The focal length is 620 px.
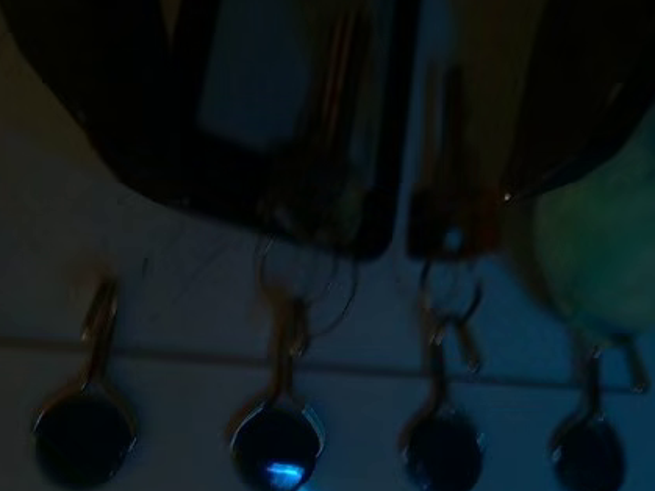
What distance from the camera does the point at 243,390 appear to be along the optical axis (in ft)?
0.45

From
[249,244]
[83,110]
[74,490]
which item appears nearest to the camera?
[83,110]

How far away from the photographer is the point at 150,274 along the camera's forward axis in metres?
0.14

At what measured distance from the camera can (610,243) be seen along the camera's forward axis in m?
0.13

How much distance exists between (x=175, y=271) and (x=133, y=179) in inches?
2.14

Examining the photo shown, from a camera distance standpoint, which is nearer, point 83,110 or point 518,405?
point 83,110

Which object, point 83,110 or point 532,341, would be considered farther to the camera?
point 532,341

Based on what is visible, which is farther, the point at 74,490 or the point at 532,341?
the point at 532,341

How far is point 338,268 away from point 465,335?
36 mm

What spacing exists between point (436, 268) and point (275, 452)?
0.06 m

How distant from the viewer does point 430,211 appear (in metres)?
0.16

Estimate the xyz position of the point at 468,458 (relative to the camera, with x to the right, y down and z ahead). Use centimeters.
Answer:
(3.3, 5.0, 14.5)

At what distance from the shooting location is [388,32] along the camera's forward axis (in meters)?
0.16

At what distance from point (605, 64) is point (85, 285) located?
4.17 inches

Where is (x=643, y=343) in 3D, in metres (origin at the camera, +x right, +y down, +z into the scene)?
(0.085, 0.026, 0.170)

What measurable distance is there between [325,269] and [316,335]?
0.02 meters

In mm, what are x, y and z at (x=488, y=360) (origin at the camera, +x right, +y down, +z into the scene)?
(40, 29, 155)

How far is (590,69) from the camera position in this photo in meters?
0.08

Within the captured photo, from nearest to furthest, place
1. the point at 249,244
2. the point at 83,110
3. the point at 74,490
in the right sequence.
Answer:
the point at 83,110
the point at 74,490
the point at 249,244

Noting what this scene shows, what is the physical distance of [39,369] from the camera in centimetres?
12.5

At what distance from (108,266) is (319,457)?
6.3 cm

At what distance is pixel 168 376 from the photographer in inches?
5.21

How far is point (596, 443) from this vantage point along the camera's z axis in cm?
15.7
